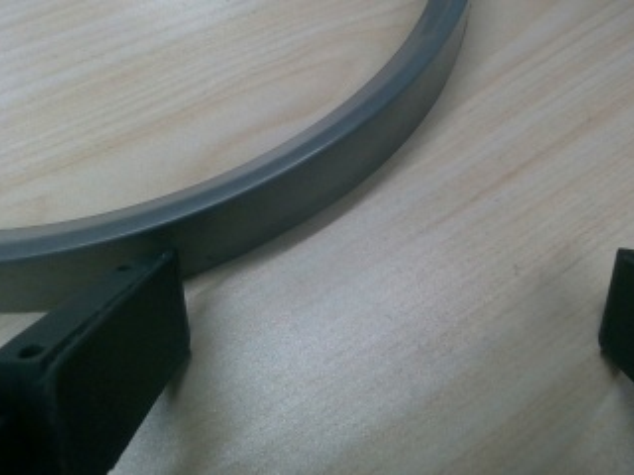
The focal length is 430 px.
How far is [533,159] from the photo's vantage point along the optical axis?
116mm

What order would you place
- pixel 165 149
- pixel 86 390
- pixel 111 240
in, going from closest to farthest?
1. pixel 86 390
2. pixel 111 240
3. pixel 165 149

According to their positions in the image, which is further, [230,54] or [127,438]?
[230,54]

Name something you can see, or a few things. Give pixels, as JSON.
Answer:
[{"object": "grey ring", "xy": [258, 187]}]

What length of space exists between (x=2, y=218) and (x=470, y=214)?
0.123 meters

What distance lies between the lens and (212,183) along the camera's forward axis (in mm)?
95

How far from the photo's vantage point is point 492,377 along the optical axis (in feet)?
0.302

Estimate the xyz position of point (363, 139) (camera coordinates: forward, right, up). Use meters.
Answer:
(0.103, 0.011, 0.024)

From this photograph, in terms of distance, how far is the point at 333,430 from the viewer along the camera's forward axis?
3.54 inches

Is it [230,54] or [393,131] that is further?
[230,54]

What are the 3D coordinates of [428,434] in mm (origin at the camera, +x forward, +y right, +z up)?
(88, 23, -41)

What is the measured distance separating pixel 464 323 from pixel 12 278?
95 mm

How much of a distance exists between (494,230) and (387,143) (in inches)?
1.41

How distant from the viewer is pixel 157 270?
0.257 ft

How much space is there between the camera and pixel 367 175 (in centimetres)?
11.6

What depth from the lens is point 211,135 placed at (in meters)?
0.127

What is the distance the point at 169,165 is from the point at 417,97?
7.0 centimetres

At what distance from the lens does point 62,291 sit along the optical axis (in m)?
0.091
